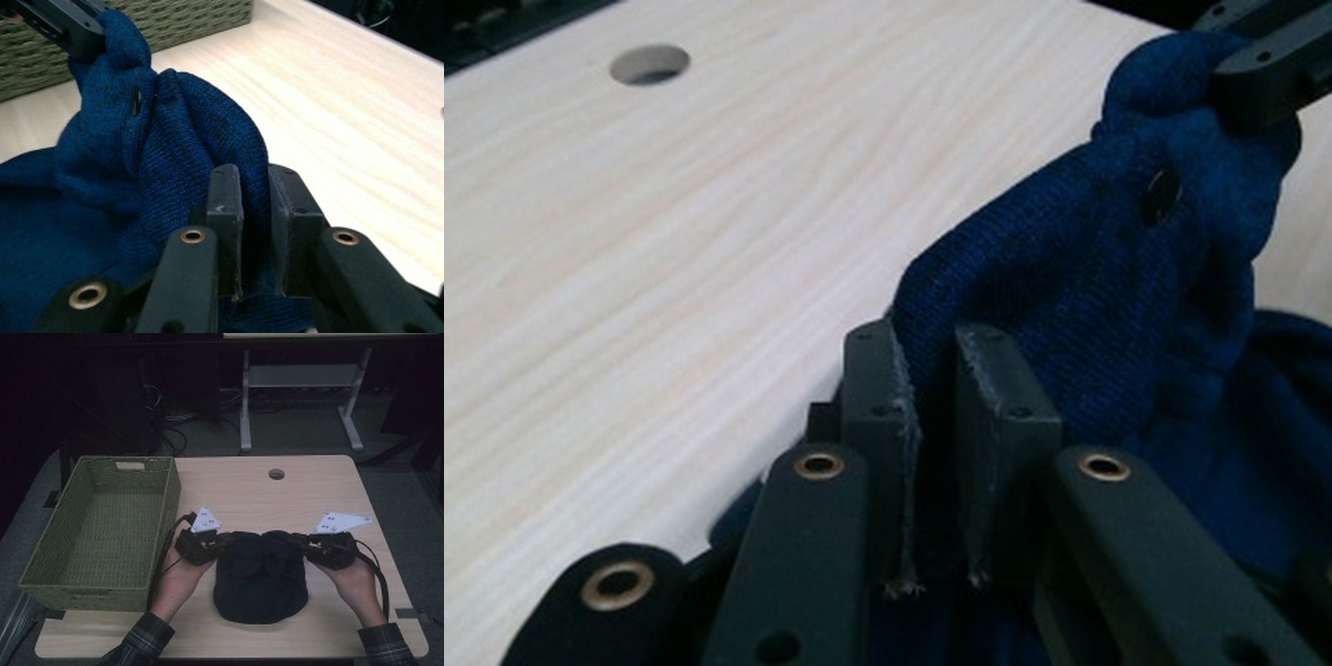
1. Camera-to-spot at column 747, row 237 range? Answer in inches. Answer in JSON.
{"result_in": 11.1}
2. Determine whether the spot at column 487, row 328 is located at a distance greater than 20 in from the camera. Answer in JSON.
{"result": false}
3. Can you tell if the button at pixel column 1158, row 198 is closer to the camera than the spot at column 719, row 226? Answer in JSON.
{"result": true}
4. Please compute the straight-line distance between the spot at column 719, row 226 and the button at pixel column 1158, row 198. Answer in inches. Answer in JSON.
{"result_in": 8.3}
